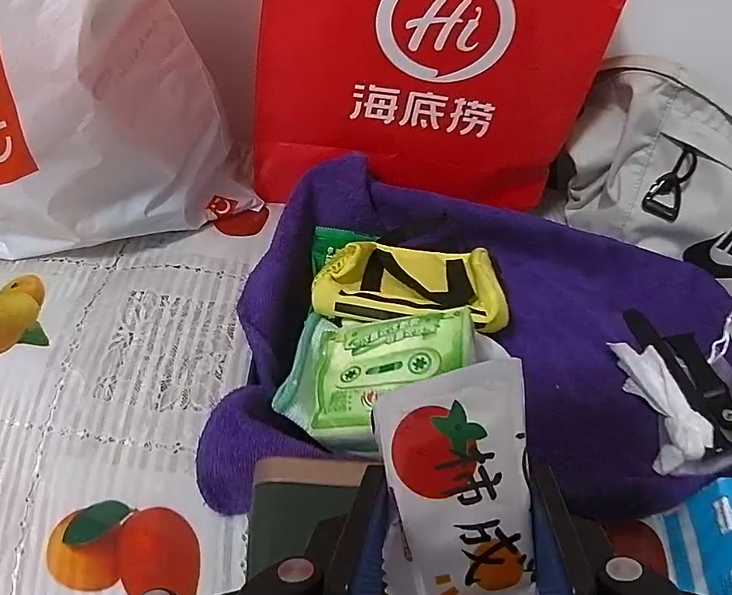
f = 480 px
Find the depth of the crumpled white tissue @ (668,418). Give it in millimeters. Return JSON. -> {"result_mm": 244}
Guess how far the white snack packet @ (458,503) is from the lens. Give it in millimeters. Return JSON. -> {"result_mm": 101}
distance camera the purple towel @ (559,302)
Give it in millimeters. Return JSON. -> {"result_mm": 324}
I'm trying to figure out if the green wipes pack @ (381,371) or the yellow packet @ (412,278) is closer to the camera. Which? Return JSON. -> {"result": "green wipes pack"}
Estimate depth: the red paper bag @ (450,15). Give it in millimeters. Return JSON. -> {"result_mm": 256}
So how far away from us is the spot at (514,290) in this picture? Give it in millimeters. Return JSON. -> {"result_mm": 325}
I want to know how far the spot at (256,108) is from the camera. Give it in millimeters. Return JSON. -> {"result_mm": 309}
